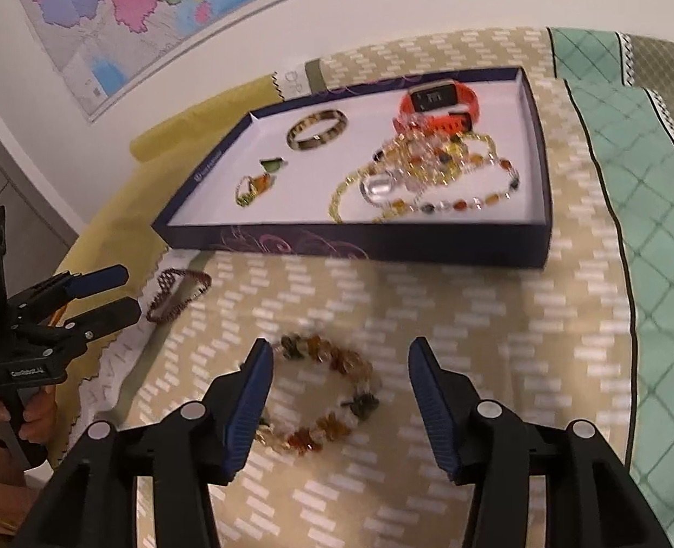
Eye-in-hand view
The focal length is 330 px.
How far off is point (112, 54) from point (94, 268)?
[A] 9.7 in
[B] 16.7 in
[B]
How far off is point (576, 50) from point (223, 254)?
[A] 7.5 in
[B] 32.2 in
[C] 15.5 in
[C]
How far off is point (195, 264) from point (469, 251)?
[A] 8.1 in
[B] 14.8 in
[A]
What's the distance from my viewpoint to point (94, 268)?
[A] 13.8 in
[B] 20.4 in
[A]
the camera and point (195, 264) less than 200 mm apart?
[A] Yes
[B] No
[B]
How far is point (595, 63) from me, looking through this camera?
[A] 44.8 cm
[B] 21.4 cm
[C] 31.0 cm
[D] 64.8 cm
[B]
